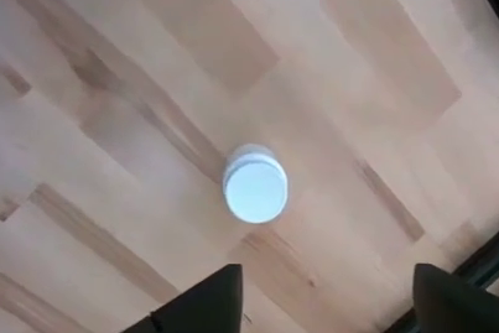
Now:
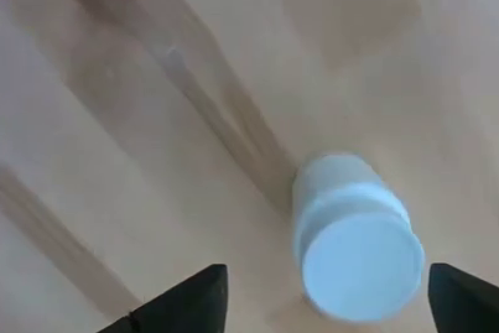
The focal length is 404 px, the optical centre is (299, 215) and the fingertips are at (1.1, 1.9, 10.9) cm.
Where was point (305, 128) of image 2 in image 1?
[225, 133]
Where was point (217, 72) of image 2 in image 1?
[168, 108]
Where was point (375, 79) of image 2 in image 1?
[262, 98]
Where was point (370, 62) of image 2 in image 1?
[257, 89]
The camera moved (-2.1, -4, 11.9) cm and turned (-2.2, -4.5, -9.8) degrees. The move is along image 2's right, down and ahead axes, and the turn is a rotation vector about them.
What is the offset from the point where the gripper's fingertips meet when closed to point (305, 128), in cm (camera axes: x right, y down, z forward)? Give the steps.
Match in image 1: (225, 133)
Lens distortion: small
Corrected for the turn = (225, 133) rotated by (2.2, 4.5, 9.8) degrees = (273, 109)
Shift in x = 273 - 305 = -32 px
Pixels from centre = 273 - 299 = -26 px
Depth = (focal length · move right - pixels from centre · move ahead) / shift = (404 · (-2.1) - (-26) · 11.9) / (-32) = (-848.4 - (-309.4)) / (-32) = -539 / (-32) = 16.8 cm
Right of the camera = (x - centre x) · depth / focal length = (305 - 299) · 16.8 / 404 = 0.2 cm
Down from the camera = (y - centre y) · depth / focal length = (128 - 215) · 16.8 / 404 = -3.6 cm
Offset = (right, down, depth) - fingertips = (0.2, -3.6, 16.8) - (1.1, 1.9, 10.9) = (-0.9, -5.5, 5.9) cm
Would the fingertips close on that exact spot? no
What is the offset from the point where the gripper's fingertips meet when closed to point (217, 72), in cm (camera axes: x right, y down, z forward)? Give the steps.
Match in image 1: (168, 108)
Lens distortion: small
Corrected for the turn = (168, 108) rotated by (2.2, 4.5, 9.8) degrees = (222, 76)
Shift in x = 222 - 217 = 5 px, too small to triangulate
Estimated depth ≈ 16.1 cm
Right of the camera = (x - centre x) · depth / focal length = (217 - 299) · 16.1 / 404 = -3.3 cm
Down from the camera = (y - centre y) · depth / focal length = (72 - 215) · 16.1 / 404 = -5.7 cm
Offset = (right, down, depth) - fingertips = (-3.3, -5.7, 16.1) - (1.1, 1.9, 10.9) = (-4.4, -7.6, 5.2) cm
Would the fingertips close on that exact spot? no
